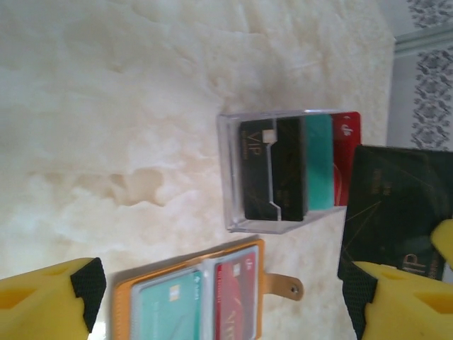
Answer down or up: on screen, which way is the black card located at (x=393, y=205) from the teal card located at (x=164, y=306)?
Up.
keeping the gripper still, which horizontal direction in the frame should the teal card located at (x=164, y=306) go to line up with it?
Right.
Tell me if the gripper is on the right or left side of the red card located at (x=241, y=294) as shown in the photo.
Left.
